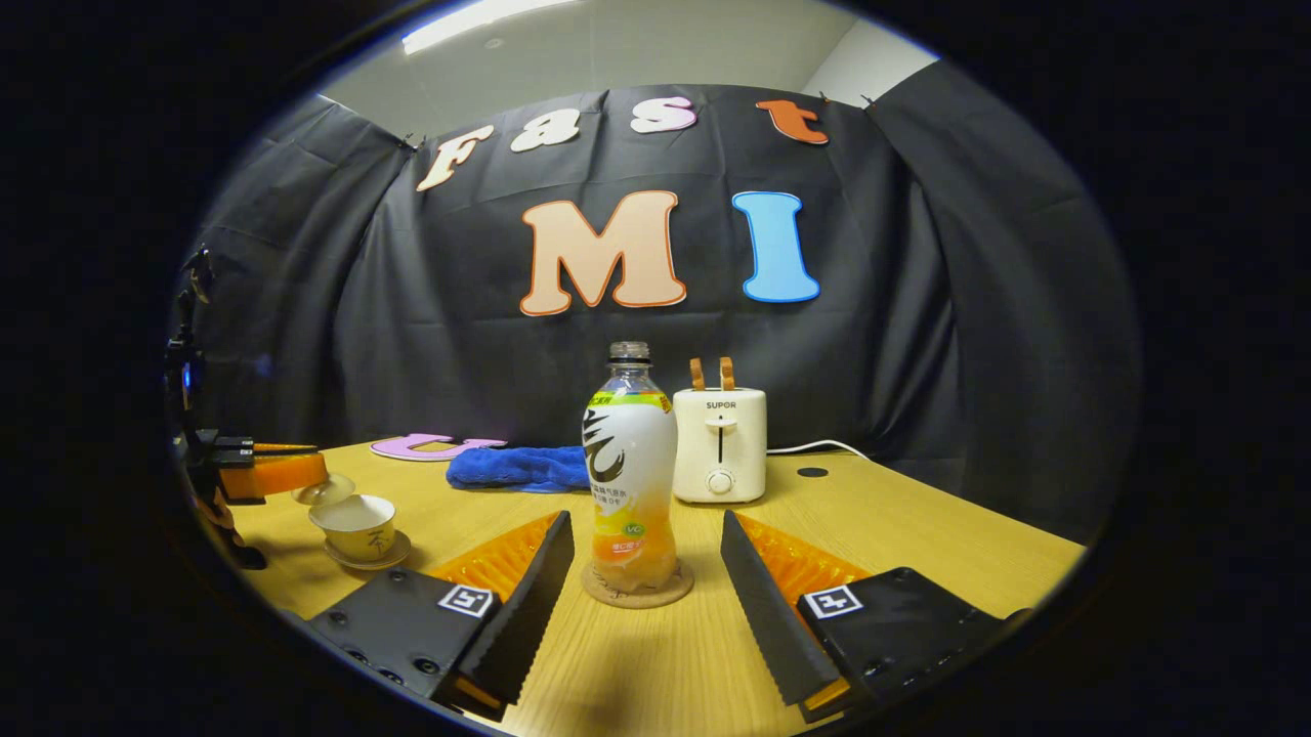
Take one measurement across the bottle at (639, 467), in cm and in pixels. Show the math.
Physical span ≈ 5.4 cm
Edge pixels: (588, 467), (673, 467)
Span in pixels = 673 - 588 = 85 px
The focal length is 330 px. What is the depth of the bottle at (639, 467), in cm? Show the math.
Distance = focal length × physical span / span in pixels = 330 × 5.4 / 85 = 21.0 cm
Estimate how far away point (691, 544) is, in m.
0.306
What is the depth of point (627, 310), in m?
0.687
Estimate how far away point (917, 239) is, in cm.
57.0
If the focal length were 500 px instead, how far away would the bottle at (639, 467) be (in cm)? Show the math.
Distance = focal length × physical span / span in pixels = 500 × 5.4 / 85 = 31.8 cm
